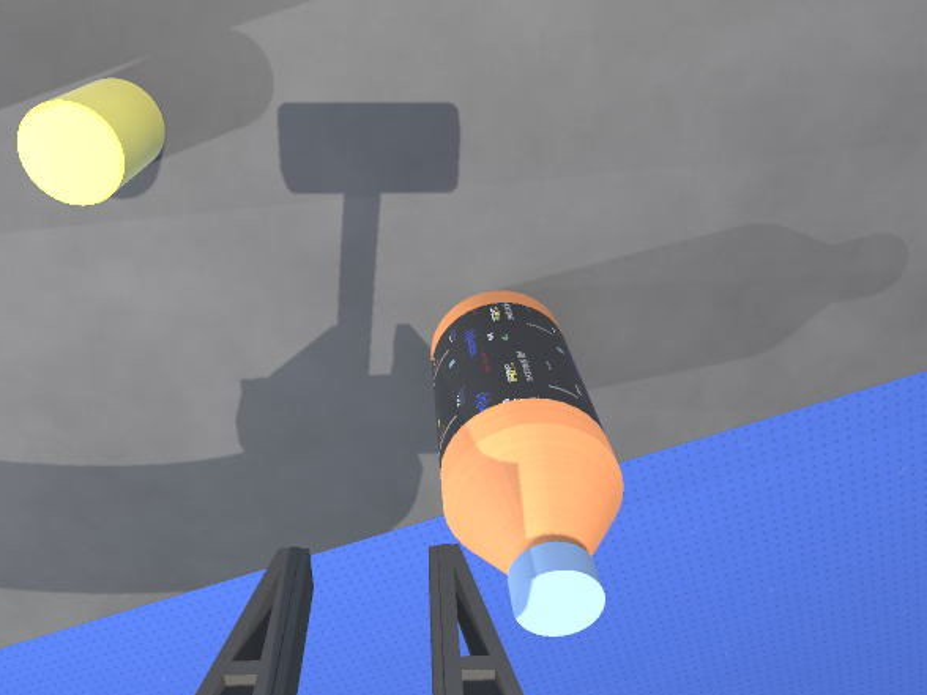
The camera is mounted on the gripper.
The lateral offset of the cylinder from the gripper fingertips is 11.1 cm left.
For alignment with the bottle, the direction of travel is right.
The gap from the gripper tips to point [648, 117] is around 26.9 cm.
